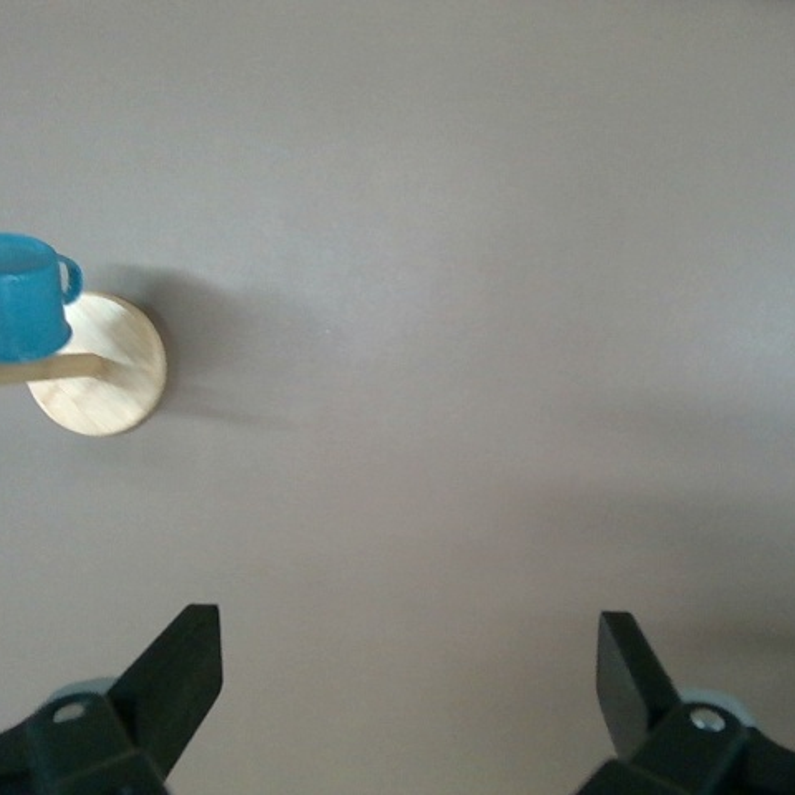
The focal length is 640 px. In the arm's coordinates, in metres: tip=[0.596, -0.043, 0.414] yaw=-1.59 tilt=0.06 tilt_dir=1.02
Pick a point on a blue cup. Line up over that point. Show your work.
Blue cup: at (5, 277)
Going straight down, the gripper lands at: (463, 447)
Offset right in the image ≈ -0.298 m
Offset up in the image ≈ 0.136 m
Image right, in the arm's axes = (cos(yaw), sin(yaw)) = (cos(-1.59), sin(-1.59)) = (-0.019, -1.000)
Image up, in the arm's axes = (-sin(yaw), cos(yaw)) = (1.000, -0.019)
Move = offset right × image right + offset up × image up = -0.298 × (-0.019, -1.000) + 0.136 × (1.000, -0.019) = (0.142, 0.295) m
Target = tip + move = (0.596, -0.043) + (0.142, 0.295) = (0.738, 0.252) m
Length of the move = √(0.142² + 0.295²) = 0.327 m
Lined up to begin with (within 0.02 m)? 0.327 ≥ 0.02, so no
